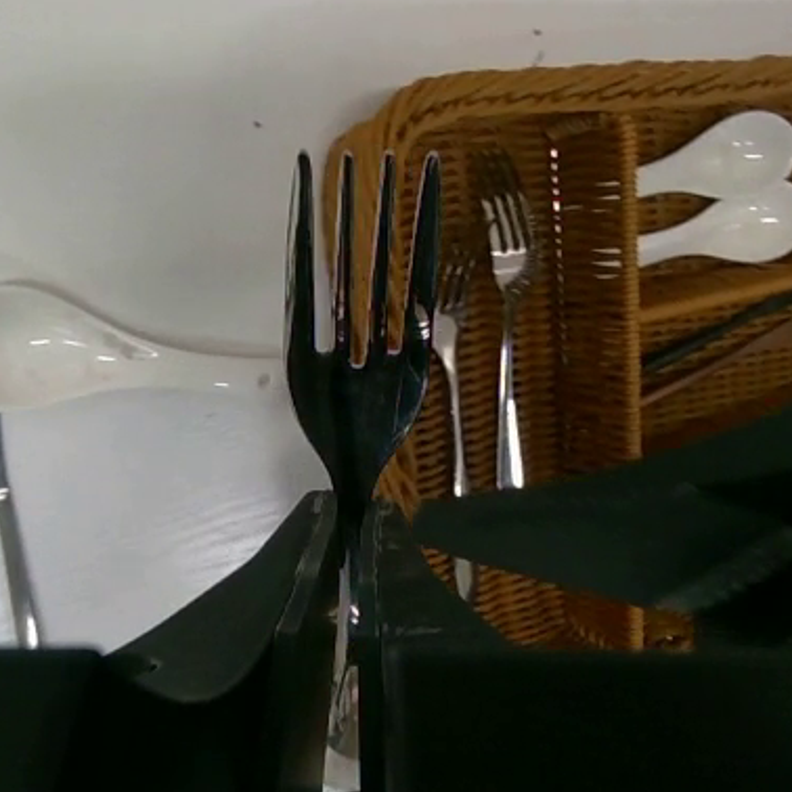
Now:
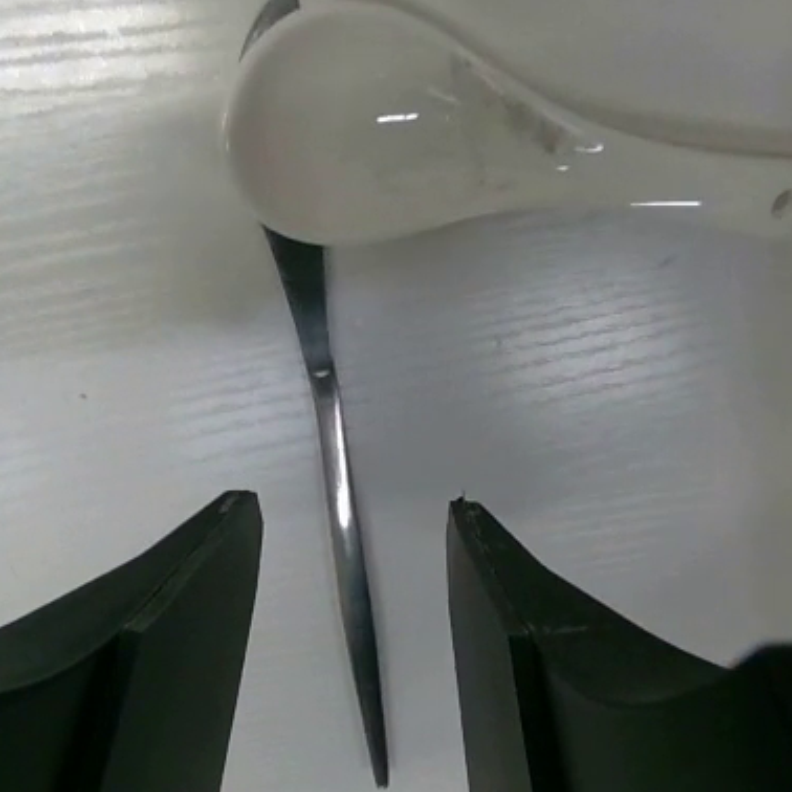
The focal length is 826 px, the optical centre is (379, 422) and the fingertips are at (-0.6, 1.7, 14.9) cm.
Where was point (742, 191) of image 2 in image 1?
[240, 375]
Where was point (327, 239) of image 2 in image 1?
[3, 409]
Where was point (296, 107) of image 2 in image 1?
out of view
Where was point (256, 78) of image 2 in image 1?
out of view
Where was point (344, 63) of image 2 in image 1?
[7, 316]
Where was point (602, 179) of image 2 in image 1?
[160, 371]
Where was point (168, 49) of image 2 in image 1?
out of view
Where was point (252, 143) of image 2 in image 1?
out of view
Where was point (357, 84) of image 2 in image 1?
[15, 326]
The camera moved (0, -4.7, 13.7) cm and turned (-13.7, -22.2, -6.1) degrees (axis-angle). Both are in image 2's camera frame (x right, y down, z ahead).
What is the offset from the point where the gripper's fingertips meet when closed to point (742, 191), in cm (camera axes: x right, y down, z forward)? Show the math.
Same point in image 1: (240, 375)
Lens distortion: small
Corrected for the turn = (240, 375) rotated by (13.7, 22.2, 6.1) degrees = (584, 168)
Shift in x = 584 - 742 = -158 px
Pixels from centre = 584 - 379 = 205 px
Depth = (focal length · move right - pixels from centre · move ahead) / shift = (826 · 0 - 205 · 13.7) / (-158) = (0 - 2808.5) / (-158) = -2808.5 / (-158) = 17.8 cm
Right of the camera = (x - centre x) · depth / focal length = (742 - 379) · 17.8 / 826 = 7.8 cm
Down from the camera = (y - centre y) · depth / focal length = (191 - 422) · 17.8 / 826 = -5.0 cm
From the fingertips = (right, down, depth) - fingertips = (7.8, -5.0, 17.8) - (-0.6, 1.7, 14.9) = (8.4, -6.7, 2.9) cm
Would the fingertips close on that exact spot? no
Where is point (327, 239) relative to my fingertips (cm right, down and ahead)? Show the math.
Same point in image 1: (3, 409)
Lens distortion: small
Corrected for the turn = (3, 409) rotated by (13.7, 22.2, 6.1) degrees = (354, 193)
Shift in y = 193 - 239 = -46 px
Pixels from centre = 193 - 422 = -229 px
Depth = (focal length · move down - pixels from centre · move ahead) / shift = (826 · (-4.7) - (-229) · 13.7) / (-46) = (-3882.2 - (-3137.3)) / (-46) = -744.9 / (-46) = 16.2 cm
Right of the camera = (x - centre x) · depth / focal length = (327 - 379) · 16.2 / 826 = -1.0 cm
Down from the camera = (y - centre y) · depth / focal length = (239 - 422) · 16.2 / 826 = -3.6 cm
From the fingertips = (right, down, depth) - fingertips = (-1.0, -3.6, 16.2) - (-0.6, 1.7, 14.9) = (-0.4, -5.3, 1.3) cm
Would the fingertips close on that exact spot? no
